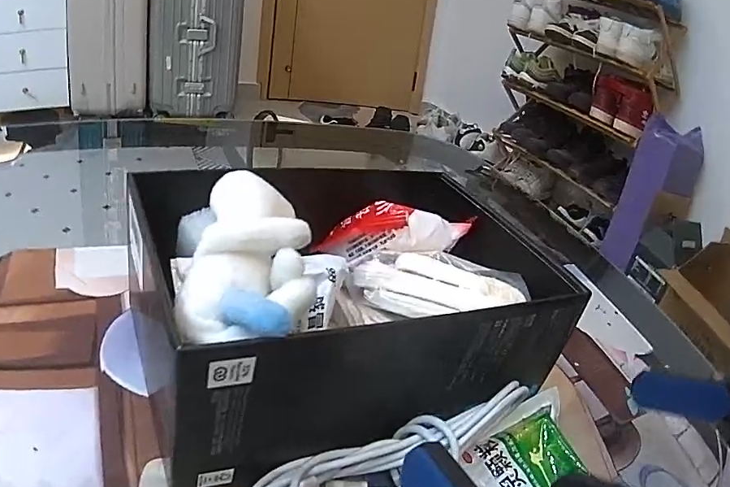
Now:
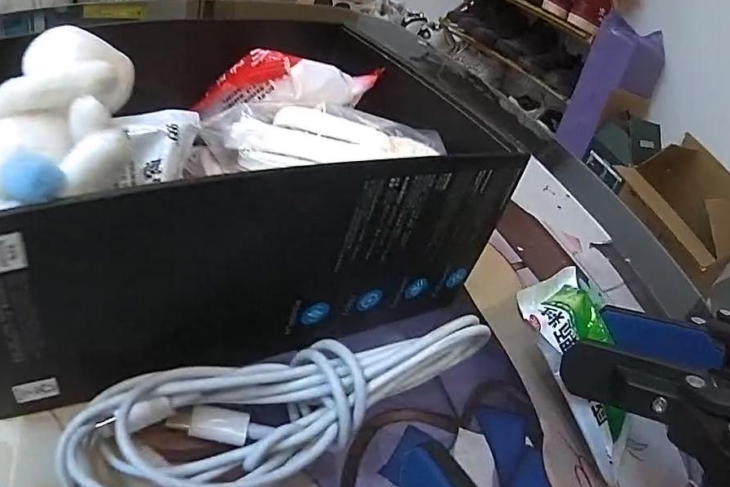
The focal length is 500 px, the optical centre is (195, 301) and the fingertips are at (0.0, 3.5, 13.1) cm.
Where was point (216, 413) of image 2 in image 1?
[341, 485]
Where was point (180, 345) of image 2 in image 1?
[331, 440]
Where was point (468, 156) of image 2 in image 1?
[548, 299]
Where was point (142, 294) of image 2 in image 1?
[318, 405]
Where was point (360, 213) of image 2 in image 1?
[473, 348]
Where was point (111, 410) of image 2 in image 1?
out of view
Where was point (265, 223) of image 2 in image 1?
[412, 354]
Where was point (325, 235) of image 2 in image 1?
[446, 363]
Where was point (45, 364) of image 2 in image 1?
[233, 457]
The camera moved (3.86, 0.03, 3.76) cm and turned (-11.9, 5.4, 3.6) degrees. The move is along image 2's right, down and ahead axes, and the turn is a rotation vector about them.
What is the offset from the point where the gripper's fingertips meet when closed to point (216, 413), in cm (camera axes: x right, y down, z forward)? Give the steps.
In image 1: (341, 485)
Lens distortion: too large to triangulate
Depth by eye ≈ 13.7 cm
Right of the camera = (x − centre x) × depth / focal length = (216 − 195) × 13.7 / 500 = 0.6 cm
Down from the camera = (y − centre y) × depth / focal length = (413 − 301) × 13.7 / 500 = 3.1 cm
Offset = (right, down, depth) − fingertips = (0.6, 3.1, 13.7) − (0.0, 3.5, 13.1) = (0.6, -0.4, 0.6) cm
Between the fingers? maybe
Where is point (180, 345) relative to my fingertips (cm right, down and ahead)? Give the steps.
In image 1: (331, 440)
Lens distortion: too large to triangulate
Depth by eye ≈ 14.0 cm
Right of the camera = (x − centre x) × depth / focal length = (180 − 195) × 14.0 / 500 = -0.4 cm
Down from the camera = (y − centre y) × depth / focal length = (345 − 301) × 14.0 / 500 = 1.2 cm
Offset = (right, down, depth) − fingertips = (-0.4, 1.2, 14.0) − (0.0, 3.5, 13.1) = (-0.4, -2.3, 0.9) cm
Between the fingers? no
